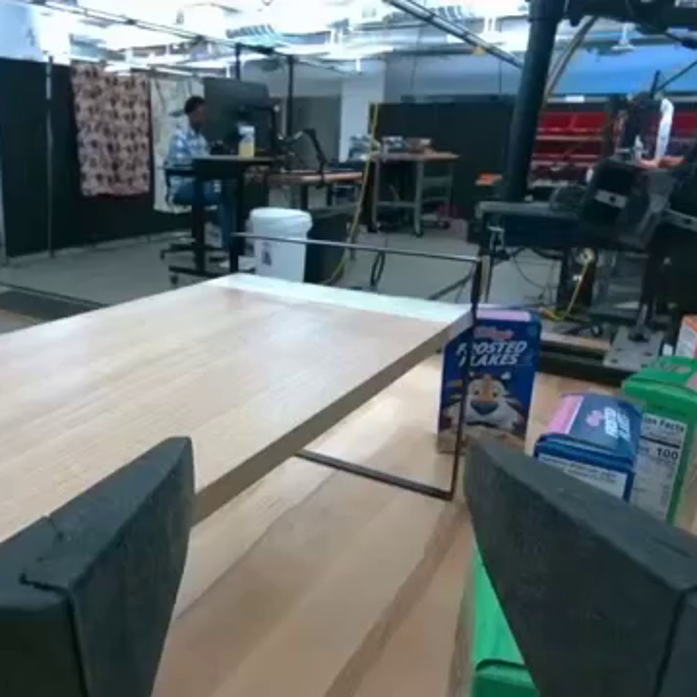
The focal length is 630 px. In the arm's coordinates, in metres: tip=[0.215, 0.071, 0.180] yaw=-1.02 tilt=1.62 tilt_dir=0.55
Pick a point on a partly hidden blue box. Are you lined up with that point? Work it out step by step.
Partly hidden blue box: pixel (589, 442)
Where the gripper would land if lowered straight down: (314, 693)
Gap right in the picture: about 0.135 m
Gap up in the picture: about 0.160 m
Picture right, in the arm's axes = (cos(yaw), sin(yaw)) = (cos(-1.02), sin(-1.02)) = (0.523, -0.852)
Picture up, in the arm's axes = (-sin(yaw), cos(yaw)) = (0.852, 0.523)
Move = gap right * picture right + gap up * picture up = 0.135 * (0.523, -0.852) + 0.160 * (0.852, 0.523) = (0.207, -0.031) m
Goal = tip + move = (0.215, 0.071) + (0.207, -0.031) = (0.422, 0.040) m
Distance to move = sqrt(0.207^2 + (-0.031)^2) = 0.209 m
Lined up (within 0.02 m)? 0.209 >= 0.02, so no
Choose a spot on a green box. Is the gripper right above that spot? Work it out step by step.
Green box: pixel (676, 388)
Where the gripper would land if lowered straight down: (314, 693)
Gap right in the picture: about 0.218 m
Gap up in the picture: about 0.230 m
Picture right, in the arm's axes = (cos(yaw), sin(yaw)) = (cos(-1.02), sin(-1.02)) = (0.523, -0.852)
Picture up, in the arm's axes = (-sin(yaw), cos(yaw)) = (0.852, 0.523)
Move = gap right * picture right + gap up * picture up = 0.218 * (0.523, -0.852) + 0.230 * (0.852, 0.523) = (0.310, -0.065) m
Goal = tip + move = (0.215, 0.071) + (0.310, -0.065) = (0.525, 0.006) m
Distance to move = sqrt(0.310^2 + (-0.065)^2) = 0.317 m
Lined up (within 0.02 m)? 0.317 >= 0.02, so no
